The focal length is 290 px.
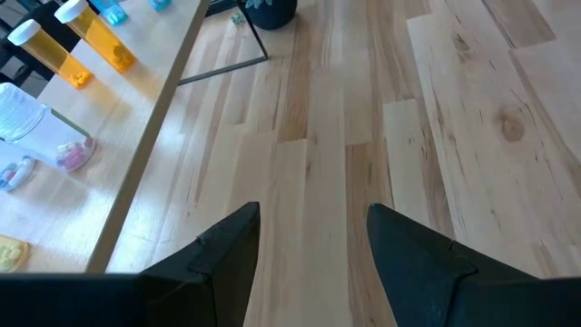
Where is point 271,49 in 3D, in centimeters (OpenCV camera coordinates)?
(-3.3, -18.8, 47.4)

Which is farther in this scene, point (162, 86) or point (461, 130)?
point (461, 130)

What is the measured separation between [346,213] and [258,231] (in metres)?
0.193

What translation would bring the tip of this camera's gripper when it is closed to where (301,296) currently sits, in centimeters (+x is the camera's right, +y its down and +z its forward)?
(-0.2, 9.4, 14.4)

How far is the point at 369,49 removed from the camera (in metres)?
0.391

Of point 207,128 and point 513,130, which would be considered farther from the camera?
point 207,128

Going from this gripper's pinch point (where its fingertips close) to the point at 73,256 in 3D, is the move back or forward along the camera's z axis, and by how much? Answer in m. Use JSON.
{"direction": "forward", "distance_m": 0.057}

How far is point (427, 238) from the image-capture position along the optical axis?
0.077 metres

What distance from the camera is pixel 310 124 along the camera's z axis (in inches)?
14.06

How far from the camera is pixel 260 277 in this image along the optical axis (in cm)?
27.5

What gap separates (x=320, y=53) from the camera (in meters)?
0.424

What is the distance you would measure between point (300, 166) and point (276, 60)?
0.210 m

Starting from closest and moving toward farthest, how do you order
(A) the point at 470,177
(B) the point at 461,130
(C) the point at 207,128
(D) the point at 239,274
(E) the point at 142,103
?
(D) the point at 239,274, (E) the point at 142,103, (A) the point at 470,177, (B) the point at 461,130, (C) the point at 207,128

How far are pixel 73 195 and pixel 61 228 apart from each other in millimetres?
24

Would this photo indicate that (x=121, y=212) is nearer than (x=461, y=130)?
Yes

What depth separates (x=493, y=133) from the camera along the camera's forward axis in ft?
0.880

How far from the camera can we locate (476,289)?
55 mm

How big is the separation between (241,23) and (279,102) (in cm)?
26.1

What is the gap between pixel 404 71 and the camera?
348 mm

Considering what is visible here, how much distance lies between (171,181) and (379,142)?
0.270 m

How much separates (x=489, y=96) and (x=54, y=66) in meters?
0.428

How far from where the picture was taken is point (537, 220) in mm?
221

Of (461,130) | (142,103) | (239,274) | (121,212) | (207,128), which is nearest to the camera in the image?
(239,274)

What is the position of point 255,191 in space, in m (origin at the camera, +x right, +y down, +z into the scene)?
(-0.042, 0.028, 0.333)

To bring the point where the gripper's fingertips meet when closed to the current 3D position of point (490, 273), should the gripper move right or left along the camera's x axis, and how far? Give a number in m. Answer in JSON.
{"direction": "right", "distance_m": 0.030}

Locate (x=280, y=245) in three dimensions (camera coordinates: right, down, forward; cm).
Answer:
(-1.1, 7.7, 28.6)

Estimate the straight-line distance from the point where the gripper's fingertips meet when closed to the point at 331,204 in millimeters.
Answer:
183
